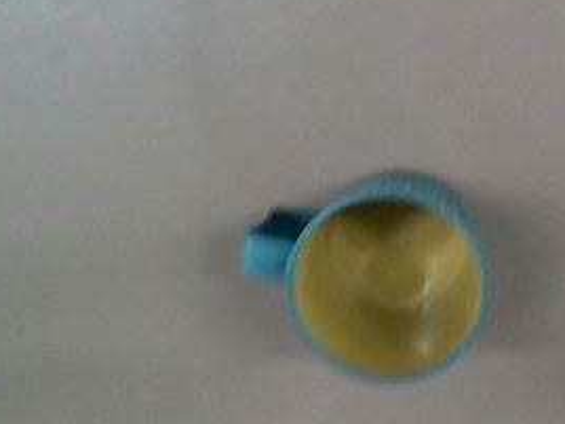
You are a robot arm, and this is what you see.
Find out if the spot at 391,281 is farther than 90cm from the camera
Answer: no
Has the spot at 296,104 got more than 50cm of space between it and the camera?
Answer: no
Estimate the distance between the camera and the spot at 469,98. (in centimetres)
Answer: 40cm
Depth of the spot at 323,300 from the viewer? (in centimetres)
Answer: 38cm
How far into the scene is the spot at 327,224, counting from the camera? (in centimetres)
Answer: 41cm
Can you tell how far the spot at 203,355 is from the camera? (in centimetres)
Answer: 46cm
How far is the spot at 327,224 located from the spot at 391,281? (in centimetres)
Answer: 5cm
